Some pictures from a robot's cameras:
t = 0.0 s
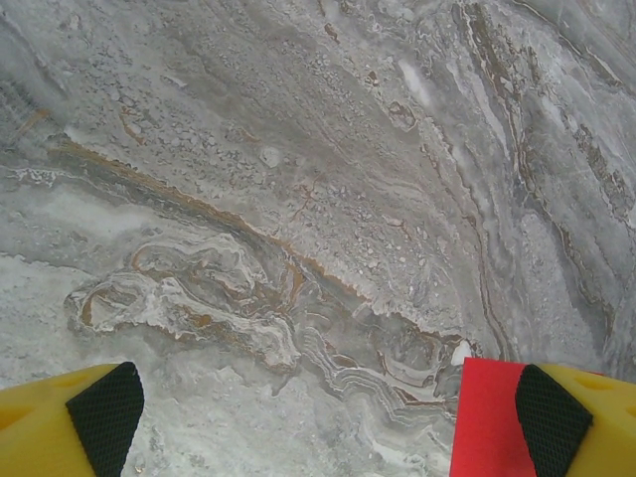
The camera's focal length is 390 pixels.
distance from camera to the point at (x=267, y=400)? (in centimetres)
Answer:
approximately 19 cm
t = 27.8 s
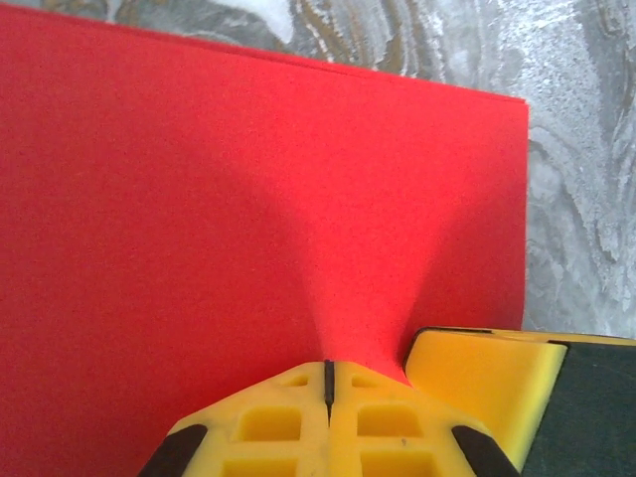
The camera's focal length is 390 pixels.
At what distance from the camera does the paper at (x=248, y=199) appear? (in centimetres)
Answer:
approximately 8 cm
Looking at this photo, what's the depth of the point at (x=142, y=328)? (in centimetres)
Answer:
approximately 7 cm
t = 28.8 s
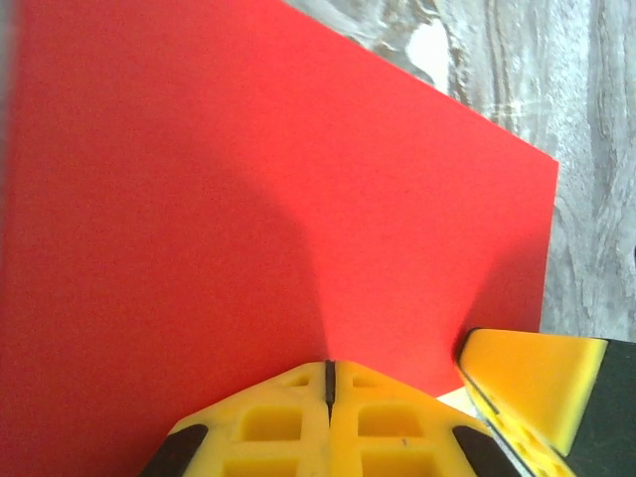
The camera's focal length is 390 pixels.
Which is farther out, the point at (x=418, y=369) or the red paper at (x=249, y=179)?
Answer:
the point at (x=418, y=369)
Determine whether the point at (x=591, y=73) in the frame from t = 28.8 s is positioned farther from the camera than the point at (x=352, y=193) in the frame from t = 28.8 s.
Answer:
yes
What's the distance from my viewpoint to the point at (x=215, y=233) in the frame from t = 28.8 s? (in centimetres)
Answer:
approximately 7 cm
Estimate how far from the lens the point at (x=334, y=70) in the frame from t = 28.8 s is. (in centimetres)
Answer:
approximately 8 cm
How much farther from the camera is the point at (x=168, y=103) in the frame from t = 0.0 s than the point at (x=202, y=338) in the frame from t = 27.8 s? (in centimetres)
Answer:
9 cm
